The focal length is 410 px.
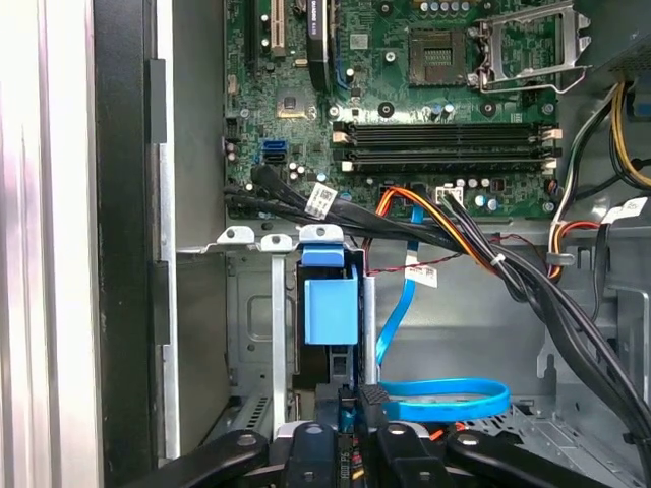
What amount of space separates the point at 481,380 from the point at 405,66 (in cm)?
22.6

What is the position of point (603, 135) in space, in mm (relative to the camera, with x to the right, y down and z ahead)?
(208, -84, 296)

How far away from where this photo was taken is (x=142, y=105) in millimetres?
145

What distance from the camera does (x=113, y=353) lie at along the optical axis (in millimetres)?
147

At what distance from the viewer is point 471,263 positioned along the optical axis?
12.45 inches

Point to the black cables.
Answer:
[323, 198]

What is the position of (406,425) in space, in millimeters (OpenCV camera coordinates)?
(24, 51, 116)

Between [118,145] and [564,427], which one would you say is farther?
[564,427]

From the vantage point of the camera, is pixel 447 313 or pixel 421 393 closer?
pixel 421 393

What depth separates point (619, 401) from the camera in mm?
188

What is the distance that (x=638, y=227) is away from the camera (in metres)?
0.210

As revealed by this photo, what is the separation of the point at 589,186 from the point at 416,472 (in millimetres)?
294

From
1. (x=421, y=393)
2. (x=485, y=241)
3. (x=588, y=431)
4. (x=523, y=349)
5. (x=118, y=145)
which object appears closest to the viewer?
(x=118, y=145)

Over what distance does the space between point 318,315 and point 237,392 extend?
0.625 feet

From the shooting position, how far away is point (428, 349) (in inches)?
12.49

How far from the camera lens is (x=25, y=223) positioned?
0.322m

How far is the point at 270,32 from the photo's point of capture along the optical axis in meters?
0.292

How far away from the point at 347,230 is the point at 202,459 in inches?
6.32
